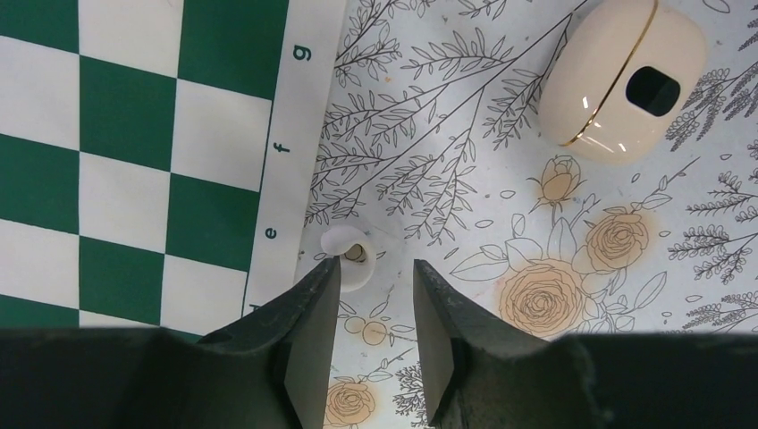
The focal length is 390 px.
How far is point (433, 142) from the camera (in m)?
0.154
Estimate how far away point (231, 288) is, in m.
0.171
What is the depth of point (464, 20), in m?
0.141
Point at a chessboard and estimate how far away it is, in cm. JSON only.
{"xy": [164, 93], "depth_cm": 14.7}
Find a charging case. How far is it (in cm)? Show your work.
Location: (630, 63)
Edge pixels: (565, 47), (678, 113)
Apparent size = sqrt((678 - 565)^2 + (113 - 47)^2) = 131 px
Physical size ≈ 4.4 cm
Distance = focal length * physical size / apparent size = 390 * 4.4 / 131 = 13.1 cm
